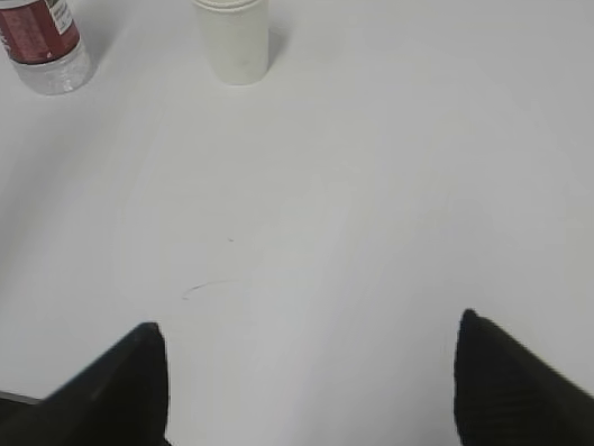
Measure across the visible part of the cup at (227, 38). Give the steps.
True size ~ 5.9 cm
Edge pixels: (202, 38), (268, 38)
Size in the image = 268 - 202 = 66 px
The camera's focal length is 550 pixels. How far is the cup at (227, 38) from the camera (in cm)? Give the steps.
Distance = focal length * true size / size in the image = 550 * 5.9 / 66 = 49.2 cm
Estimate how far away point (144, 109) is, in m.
0.502
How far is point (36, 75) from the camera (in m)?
0.480
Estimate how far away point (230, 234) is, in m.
0.421
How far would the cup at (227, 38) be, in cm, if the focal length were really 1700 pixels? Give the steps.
Distance = focal length * true size / size in the image = 1700 * 5.9 / 66 = 152.0 cm
